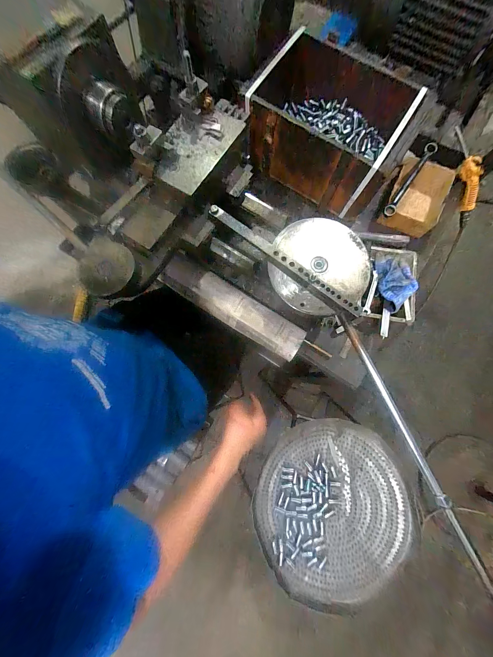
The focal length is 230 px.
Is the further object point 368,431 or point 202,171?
point 368,431

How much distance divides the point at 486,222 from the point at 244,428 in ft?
6.960

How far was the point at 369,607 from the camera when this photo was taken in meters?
1.133

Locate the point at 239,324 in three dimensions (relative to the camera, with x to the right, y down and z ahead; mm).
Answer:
(-17, -10, 537)

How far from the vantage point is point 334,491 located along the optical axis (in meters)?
0.585

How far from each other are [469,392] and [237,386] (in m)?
1.380

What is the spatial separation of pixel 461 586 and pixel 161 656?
1471 mm

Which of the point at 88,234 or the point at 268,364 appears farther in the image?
the point at 268,364

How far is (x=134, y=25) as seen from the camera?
508 millimetres

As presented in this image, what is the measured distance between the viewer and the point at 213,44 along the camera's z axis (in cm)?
52.4

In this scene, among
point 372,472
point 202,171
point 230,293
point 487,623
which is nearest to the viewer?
point 202,171

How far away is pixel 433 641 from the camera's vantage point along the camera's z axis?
1.034 m

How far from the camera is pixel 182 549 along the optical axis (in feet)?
3.706

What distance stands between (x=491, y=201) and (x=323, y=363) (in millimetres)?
1894

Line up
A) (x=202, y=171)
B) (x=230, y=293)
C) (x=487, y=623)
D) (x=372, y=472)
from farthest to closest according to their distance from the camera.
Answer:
(x=487, y=623)
(x=372, y=472)
(x=230, y=293)
(x=202, y=171)

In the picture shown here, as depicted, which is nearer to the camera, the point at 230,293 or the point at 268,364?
the point at 230,293

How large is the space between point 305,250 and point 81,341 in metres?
0.386

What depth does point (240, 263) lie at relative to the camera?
1.521 ft

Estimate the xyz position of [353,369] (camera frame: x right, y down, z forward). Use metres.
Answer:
(0.252, 0.097, 0.550)

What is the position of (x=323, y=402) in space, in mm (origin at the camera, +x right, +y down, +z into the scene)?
(204, 196, 621)

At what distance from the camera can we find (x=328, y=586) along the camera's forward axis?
537mm

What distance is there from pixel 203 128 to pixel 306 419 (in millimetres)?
674

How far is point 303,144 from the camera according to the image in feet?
1.624
